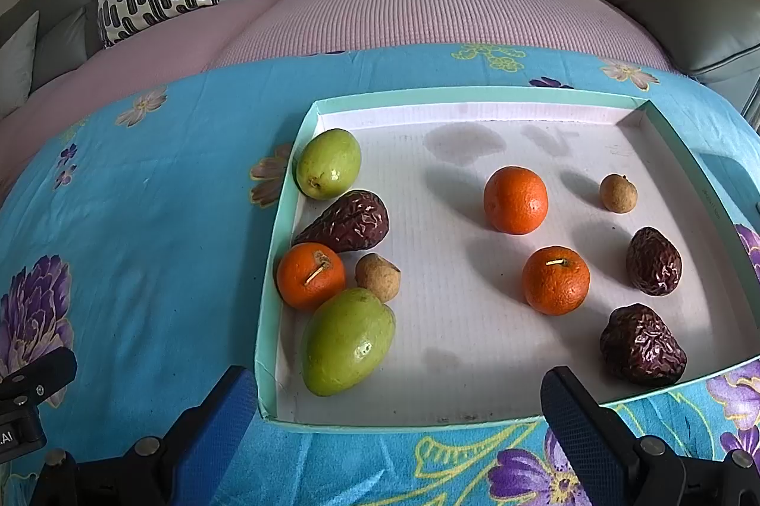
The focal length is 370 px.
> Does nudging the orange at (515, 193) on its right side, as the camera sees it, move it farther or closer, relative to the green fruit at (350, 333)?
closer
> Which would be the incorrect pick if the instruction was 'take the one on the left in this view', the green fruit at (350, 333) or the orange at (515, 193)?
the orange
